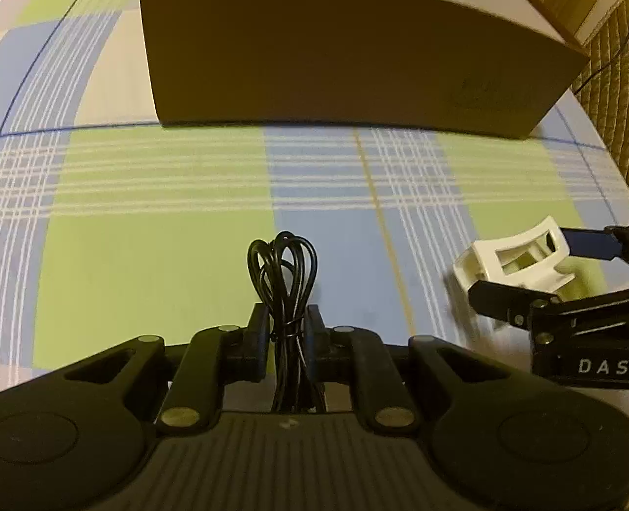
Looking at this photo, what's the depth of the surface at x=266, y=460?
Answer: Estimated at 2.1 inches.
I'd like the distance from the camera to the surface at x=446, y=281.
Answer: Looks like 9.0 inches.
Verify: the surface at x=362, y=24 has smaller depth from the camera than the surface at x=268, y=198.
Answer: yep
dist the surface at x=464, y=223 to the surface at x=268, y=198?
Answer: I'd say 5.6 inches.
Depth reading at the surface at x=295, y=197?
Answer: About 9.2 inches from the camera.
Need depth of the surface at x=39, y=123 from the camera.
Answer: Maybe 8.3 inches.
